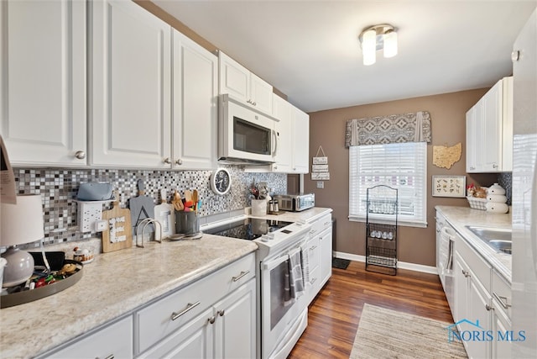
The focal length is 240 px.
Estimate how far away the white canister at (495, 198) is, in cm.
252.5
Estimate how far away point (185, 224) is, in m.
1.625
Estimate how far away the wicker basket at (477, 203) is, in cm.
281.1
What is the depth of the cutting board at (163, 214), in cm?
162.9
